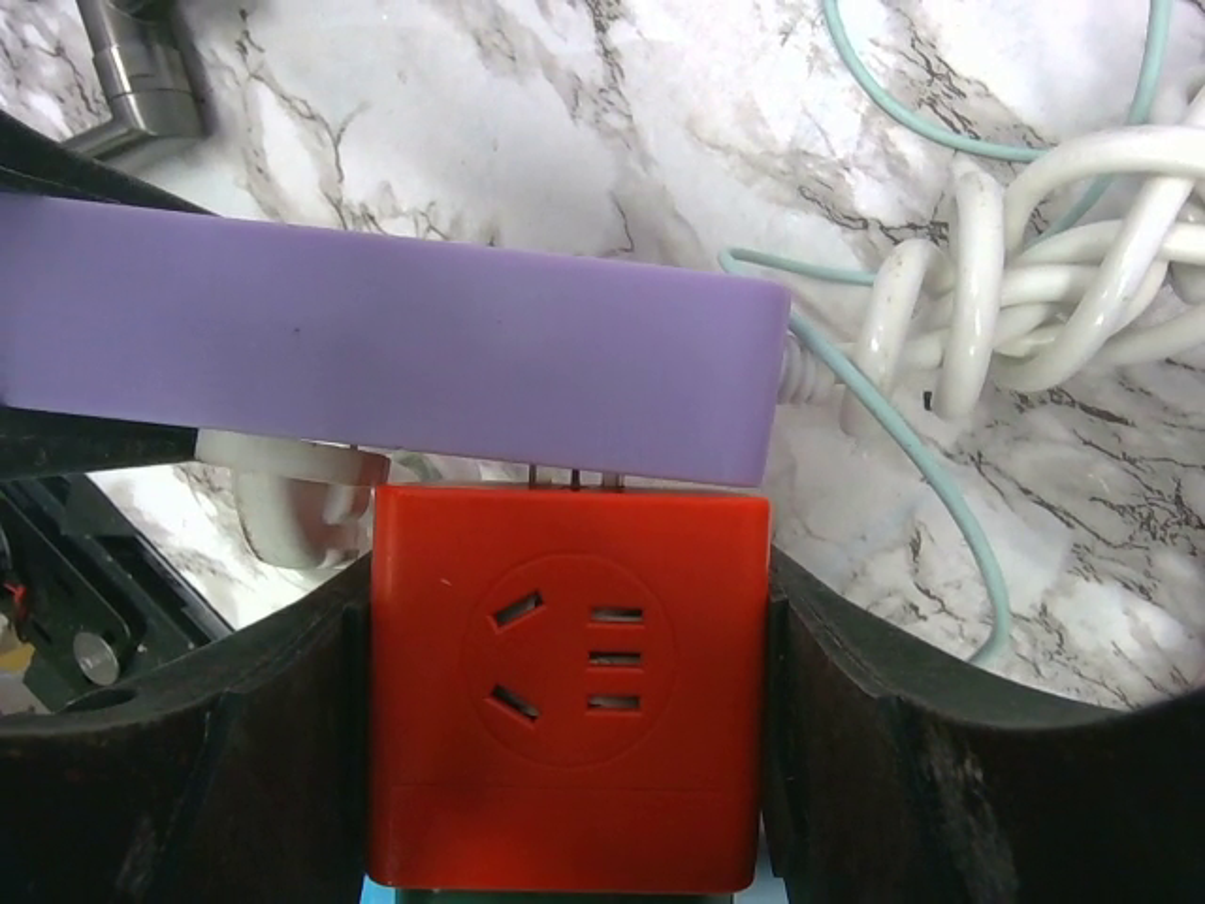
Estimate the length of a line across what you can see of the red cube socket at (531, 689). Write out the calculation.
Real size ≈ 5.6 cm
Opposite edges: (371, 685), (761, 695)
Size in pixels = √((761 − 371)² + (695 − 685)²) = 390 px
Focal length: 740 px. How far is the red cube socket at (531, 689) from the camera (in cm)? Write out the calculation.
Depth = focal length × real size / size in pixels = 740 × 5.6 / 390 = 10.6 cm
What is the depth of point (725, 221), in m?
0.210
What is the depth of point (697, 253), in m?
0.215
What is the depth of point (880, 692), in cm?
7.1
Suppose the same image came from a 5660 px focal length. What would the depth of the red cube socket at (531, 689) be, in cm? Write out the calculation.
Depth = focal length × real size / size in pixels = 5660 × 5.6 / 390 = 81.3 cm
